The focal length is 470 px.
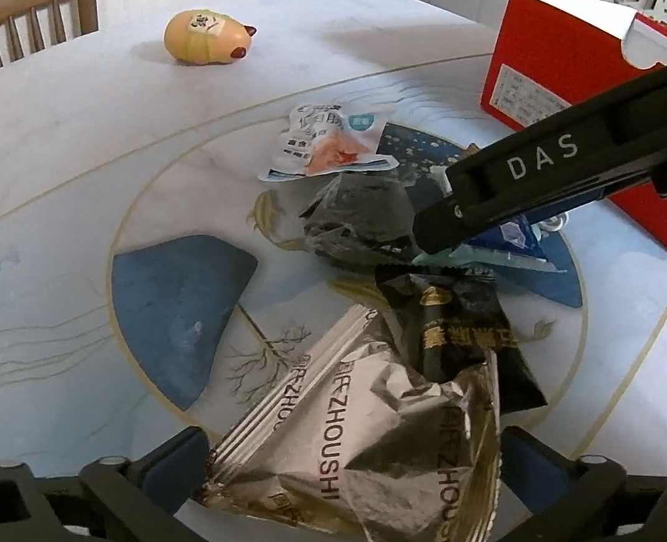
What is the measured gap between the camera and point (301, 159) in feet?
0.810

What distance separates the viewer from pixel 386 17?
497 millimetres

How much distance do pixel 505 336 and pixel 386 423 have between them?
5.8cm

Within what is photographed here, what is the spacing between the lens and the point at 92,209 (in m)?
0.220

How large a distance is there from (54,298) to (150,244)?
0.171 feet

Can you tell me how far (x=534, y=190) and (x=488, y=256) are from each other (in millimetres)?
63

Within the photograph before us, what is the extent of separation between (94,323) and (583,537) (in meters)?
0.182

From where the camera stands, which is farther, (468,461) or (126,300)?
(126,300)

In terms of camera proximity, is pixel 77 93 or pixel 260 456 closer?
pixel 260 456

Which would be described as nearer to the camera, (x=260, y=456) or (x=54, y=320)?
(x=260, y=456)

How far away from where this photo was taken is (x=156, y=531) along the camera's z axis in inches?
2.50

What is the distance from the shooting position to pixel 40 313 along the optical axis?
0.174 metres

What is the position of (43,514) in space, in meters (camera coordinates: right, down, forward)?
(-0.052, 0.041, 0.062)

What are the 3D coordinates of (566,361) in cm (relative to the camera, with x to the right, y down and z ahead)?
(10.3, 3.8, 18.4)

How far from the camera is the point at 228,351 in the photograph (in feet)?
0.565

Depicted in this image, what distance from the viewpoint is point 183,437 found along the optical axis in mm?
113

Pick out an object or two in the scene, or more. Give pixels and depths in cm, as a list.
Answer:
- silver packet (372,435): 11.9 cm

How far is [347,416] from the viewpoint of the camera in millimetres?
124
